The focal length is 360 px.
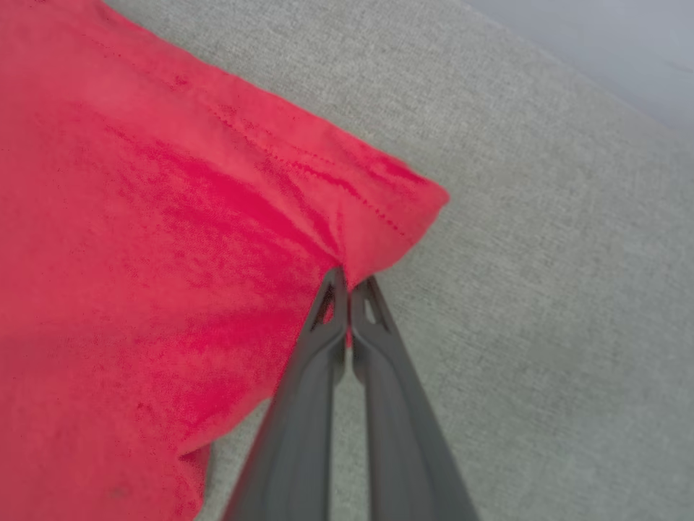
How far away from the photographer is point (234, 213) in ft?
0.44

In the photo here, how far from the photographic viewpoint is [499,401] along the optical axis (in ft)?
0.48

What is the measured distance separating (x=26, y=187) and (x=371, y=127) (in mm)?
135

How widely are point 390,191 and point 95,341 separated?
123mm

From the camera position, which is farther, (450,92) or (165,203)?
(450,92)

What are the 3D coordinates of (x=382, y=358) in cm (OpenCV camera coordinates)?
(0.7, 2.1, 7.6)

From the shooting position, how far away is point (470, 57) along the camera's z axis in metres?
0.16

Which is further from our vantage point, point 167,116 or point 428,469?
point 167,116

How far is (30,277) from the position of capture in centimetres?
12.5

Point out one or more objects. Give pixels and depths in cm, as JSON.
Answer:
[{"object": "garment", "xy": [100, 217], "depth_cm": 12.9}]

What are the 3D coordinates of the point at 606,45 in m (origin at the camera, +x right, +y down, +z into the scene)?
(0.232, -0.191, 0.304)

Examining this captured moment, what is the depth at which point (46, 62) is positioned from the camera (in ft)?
0.42

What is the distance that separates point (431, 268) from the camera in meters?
0.14

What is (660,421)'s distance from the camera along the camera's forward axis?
0.516 ft

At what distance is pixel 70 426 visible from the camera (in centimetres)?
12.4

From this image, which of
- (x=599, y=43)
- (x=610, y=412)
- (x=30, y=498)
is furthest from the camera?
(x=599, y=43)

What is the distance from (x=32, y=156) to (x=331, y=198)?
0.11 meters

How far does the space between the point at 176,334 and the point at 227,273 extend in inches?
1.14
